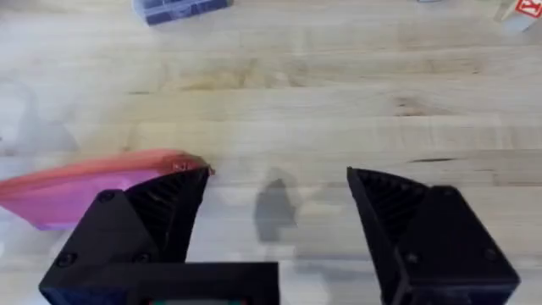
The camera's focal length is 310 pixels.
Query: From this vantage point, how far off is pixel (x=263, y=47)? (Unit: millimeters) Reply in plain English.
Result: The z-distance from the camera to pixel (x=263, y=47) is 440 millimeters.
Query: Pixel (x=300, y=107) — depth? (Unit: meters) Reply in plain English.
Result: Pixel (x=300, y=107) sits 0.417 meters from the camera.
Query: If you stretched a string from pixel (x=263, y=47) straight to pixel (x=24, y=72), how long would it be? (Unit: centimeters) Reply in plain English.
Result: The distance from pixel (x=263, y=47) to pixel (x=24, y=72) is 36.7 centimeters.
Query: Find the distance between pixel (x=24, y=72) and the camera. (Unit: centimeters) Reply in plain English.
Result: Along the camera's viewing axis, pixel (x=24, y=72) is 47.0 centimeters out.
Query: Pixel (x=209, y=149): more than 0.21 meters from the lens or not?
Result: Yes.
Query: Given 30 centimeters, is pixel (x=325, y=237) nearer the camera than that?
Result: No.
